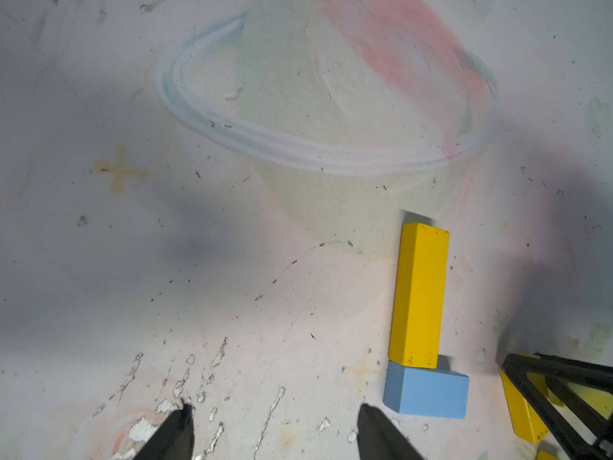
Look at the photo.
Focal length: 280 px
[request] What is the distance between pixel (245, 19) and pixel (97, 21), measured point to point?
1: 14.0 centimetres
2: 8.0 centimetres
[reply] 2
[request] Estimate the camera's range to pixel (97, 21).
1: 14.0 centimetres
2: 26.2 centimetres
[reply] 1
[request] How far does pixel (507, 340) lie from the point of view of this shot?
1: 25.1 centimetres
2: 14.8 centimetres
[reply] 1
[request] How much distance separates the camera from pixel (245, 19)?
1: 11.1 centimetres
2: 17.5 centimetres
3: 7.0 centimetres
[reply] 2
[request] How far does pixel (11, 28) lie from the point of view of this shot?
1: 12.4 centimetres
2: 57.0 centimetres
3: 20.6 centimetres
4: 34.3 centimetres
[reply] 1
